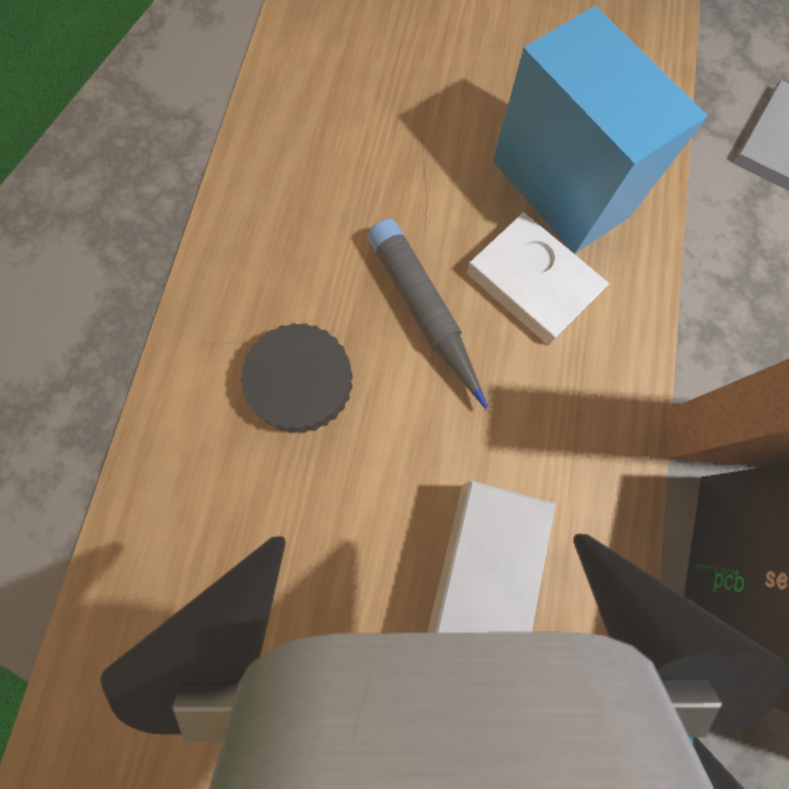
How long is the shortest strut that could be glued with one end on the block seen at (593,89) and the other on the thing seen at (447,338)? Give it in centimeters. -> 7.5 centimeters.
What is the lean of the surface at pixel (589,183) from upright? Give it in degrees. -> 0°.
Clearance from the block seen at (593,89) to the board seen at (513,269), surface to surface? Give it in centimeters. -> 0.8 centimeters.
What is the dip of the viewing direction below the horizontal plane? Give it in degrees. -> 76°.
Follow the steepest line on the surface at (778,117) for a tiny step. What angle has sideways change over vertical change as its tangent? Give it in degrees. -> 90°.
